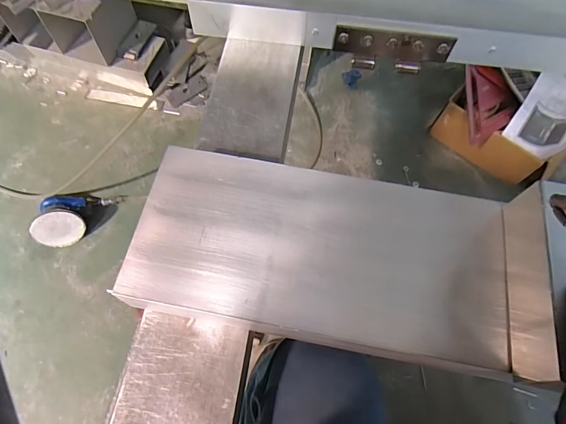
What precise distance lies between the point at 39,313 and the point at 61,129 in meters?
0.53

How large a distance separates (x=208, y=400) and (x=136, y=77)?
1021 millimetres

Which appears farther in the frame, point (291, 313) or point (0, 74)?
point (0, 74)

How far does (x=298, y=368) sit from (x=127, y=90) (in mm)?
1059

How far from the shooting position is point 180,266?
31.6cm

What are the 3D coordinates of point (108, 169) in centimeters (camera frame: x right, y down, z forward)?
(-47.8, -11.6, 103.0)

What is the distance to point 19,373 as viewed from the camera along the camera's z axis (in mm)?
791

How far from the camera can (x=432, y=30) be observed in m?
0.47

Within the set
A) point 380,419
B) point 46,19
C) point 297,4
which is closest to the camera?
point 380,419

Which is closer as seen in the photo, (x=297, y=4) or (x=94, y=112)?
(x=297, y=4)

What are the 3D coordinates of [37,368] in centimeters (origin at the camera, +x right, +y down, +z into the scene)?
(-52.8, 33.7, 80.4)

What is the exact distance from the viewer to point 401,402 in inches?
31.80

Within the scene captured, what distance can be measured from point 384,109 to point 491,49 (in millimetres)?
688

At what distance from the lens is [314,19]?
18.55 inches

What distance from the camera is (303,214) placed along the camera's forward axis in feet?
1.12

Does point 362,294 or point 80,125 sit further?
point 80,125

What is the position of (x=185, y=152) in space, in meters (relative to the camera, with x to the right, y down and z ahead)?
(-0.093, -0.057, 0.362)

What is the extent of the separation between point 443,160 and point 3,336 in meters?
1.18

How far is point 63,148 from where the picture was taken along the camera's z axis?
105.6cm

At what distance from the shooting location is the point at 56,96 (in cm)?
114.1

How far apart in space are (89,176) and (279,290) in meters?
0.88

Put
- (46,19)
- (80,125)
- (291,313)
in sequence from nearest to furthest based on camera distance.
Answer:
1. (291,313)
2. (46,19)
3. (80,125)

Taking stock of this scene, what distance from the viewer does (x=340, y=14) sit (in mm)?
465
